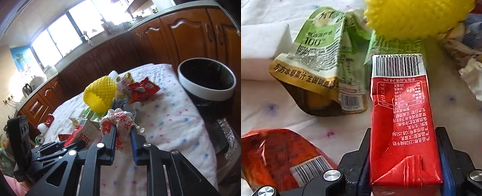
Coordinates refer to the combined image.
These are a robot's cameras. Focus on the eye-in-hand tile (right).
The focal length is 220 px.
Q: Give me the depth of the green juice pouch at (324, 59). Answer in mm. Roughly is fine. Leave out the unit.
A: 171
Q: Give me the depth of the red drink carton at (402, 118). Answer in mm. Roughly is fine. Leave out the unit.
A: 100
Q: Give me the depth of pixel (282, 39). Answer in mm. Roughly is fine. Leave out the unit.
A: 185
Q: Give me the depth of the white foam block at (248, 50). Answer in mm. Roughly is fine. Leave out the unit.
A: 175
